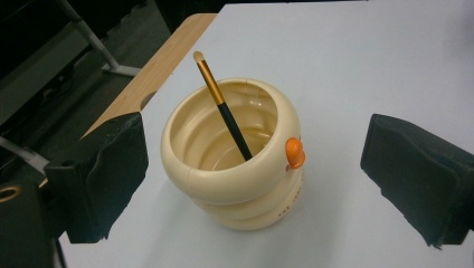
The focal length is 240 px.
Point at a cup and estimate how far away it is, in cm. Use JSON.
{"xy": [235, 172], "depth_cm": 14.5}
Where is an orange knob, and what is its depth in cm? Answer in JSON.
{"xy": [294, 153], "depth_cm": 15.0}
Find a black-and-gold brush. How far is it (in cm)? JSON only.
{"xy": [224, 105], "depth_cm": 19.0}
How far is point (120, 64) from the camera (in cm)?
170.1
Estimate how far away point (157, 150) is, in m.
0.303
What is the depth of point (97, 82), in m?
1.659
